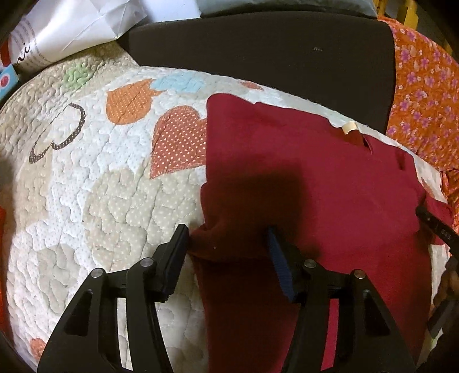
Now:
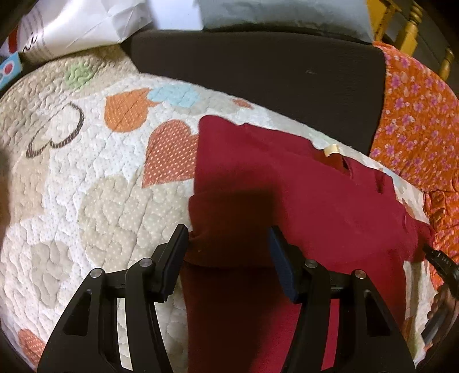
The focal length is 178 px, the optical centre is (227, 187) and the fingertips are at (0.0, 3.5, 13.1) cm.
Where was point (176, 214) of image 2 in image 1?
[189, 205]
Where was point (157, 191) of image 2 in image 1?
[167, 181]
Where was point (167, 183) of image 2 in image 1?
[177, 172]
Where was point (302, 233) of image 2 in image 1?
[324, 218]
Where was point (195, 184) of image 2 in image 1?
[207, 172]
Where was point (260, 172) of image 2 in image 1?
[277, 154]
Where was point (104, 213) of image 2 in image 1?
[109, 210]
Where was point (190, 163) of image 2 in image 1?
[201, 149]
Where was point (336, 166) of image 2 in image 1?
[357, 144]
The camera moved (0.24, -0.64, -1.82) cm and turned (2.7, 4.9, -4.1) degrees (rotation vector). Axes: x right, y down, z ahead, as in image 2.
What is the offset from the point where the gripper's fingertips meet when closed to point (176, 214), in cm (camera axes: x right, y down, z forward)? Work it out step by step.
Same point in image 1: (189, 205)
Lens distortion: small
Corrected for the turn = (189, 205) rotated by (-2.7, -4.9, 4.1) degrees = (171, 211)
Disparity in x = 171 − 176 = -5 px, too small to triangulate
Depth ≈ 16.1 cm
Right of the camera ≈ -4.8 cm
Down from the camera ≈ 2.5 cm
From the fingertips = (right, down, depth) − fingertips = (-4.8, 2.5, 16.1) − (0.0, 3.5, 13.1) = (-4.8, -1.0, 3.0) cm
Would closing now pinch that exact spot? no
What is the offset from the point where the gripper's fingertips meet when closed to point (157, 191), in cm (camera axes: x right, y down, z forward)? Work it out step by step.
Same point in image 1: (167, 181)
Lens distortion: small
Corrected for the turn = (167, 181) rotated by (-2.7, -4.9, 4.1) degrees = (150, 184)
Disparity in x = 150 − 157 = -7 px, too small to triangulate
Depth ≈ 16.7 cm
Right of the camera ≈ -6.9 cm
Down from the camera ≈ 0.3 cm
From the fingertips = (right, down, depth) − fingertips = (-6.9, 0.3, 16.7) − (0.0, 3.5, 13.1) = (-6.9, -3.2, 3.6) cm
Would closing now pinch that exact spot? no
